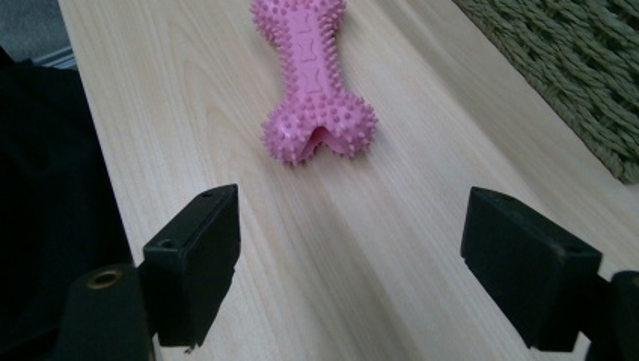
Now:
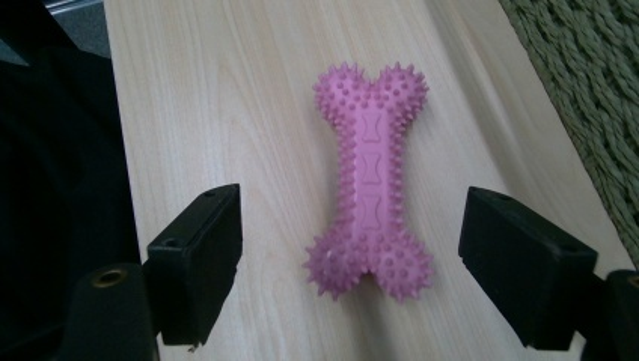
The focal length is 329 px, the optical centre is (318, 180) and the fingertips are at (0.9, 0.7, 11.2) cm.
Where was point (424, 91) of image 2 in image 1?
out of view
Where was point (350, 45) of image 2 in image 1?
out of view
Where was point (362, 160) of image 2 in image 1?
[298, 45]
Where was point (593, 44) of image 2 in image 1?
out of view
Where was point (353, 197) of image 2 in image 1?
[295, 73]
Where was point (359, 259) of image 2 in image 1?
[309, 117]
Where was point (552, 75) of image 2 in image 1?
out of view
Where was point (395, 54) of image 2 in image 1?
out of view
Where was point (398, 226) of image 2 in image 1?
[338, 88]
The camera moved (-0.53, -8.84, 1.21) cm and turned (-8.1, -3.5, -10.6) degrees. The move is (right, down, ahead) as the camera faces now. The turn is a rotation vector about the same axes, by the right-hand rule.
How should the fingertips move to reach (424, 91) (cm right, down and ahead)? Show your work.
In image 1: out of view, so can't triangulate
Depth by eye ~ 16.7 cm
Right of the camera = (x - centre x) * depth / focal length = (424 - 318) * 16.7 / 329 = 5.4 cm
Down from the camera = (y - centre y) * depth / focal length = (91 - 180) * 16.7 / 329 = -4.5 cm
Offset = (right, down, depth) - fingertips = (5.4, -4.5, 16.7) - (0.9, 0.7, 11.2) = (4.5, -5.2, 5.5) cm
Between the fingers? no
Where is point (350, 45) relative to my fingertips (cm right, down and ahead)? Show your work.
In image 1: out of view, so can't triangulate
Depth by eye ~ 20.3 cm
Right of the camera = (x - centre x) * depth / focal length = (350 - 318) * 20.3 / 329 = 2.0 cm
Down from the camera = (y - centre y) * depth / focal length = (45 - 180) * 20.3 / 329 = -8.3 cm
Offset = (right, down, depth) - fingertips = (2.0, -8.3, 20.3) - (0.9, 0.7, 11.2) = (1.1, -9.0, 9.1) cm
Between the fingers? no
